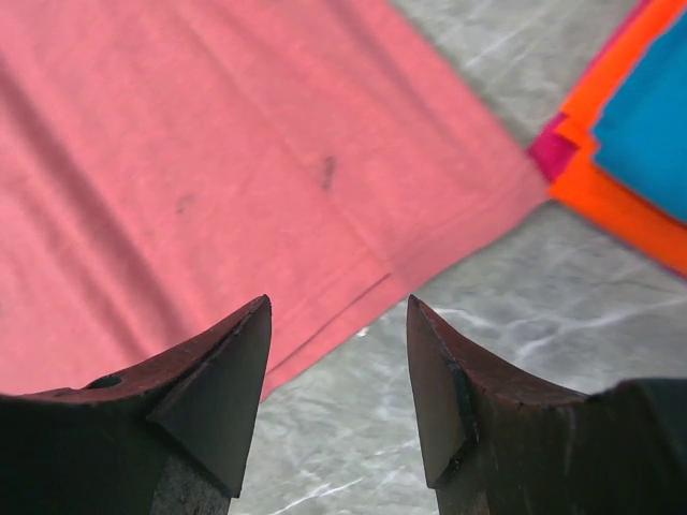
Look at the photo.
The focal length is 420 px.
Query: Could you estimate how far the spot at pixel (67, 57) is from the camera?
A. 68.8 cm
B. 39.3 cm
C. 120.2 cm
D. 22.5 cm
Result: D
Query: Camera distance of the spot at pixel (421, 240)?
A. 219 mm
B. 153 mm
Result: A
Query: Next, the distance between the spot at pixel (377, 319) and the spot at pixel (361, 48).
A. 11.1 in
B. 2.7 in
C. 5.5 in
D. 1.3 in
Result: C
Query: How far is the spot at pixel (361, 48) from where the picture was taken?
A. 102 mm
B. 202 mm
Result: B
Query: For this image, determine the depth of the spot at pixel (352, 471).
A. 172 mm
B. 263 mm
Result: B
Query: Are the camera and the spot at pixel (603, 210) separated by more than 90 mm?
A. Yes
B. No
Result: A
